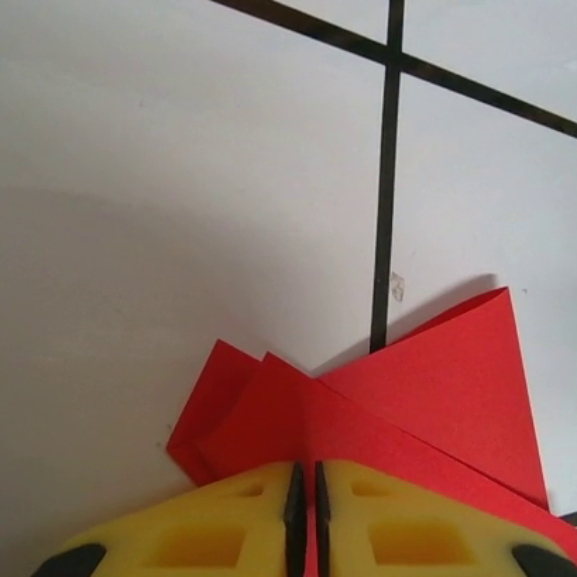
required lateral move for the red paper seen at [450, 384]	right
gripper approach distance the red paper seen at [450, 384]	1.0 in
